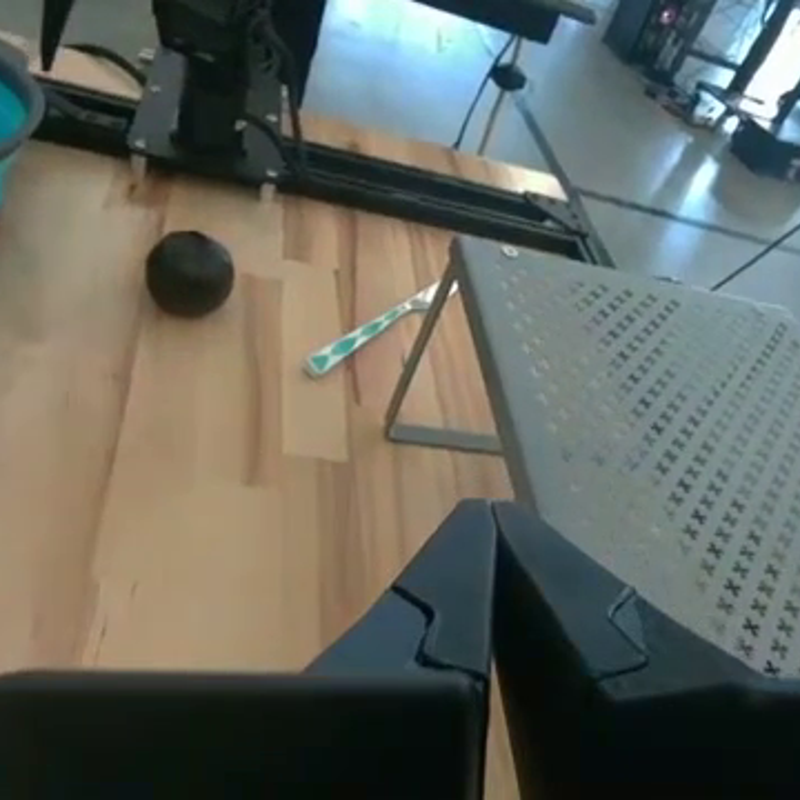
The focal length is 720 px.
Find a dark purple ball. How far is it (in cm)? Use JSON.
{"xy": [187, 258], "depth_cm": 47.3}
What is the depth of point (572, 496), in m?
0.271
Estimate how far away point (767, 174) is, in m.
3.988
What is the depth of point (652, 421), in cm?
32.0
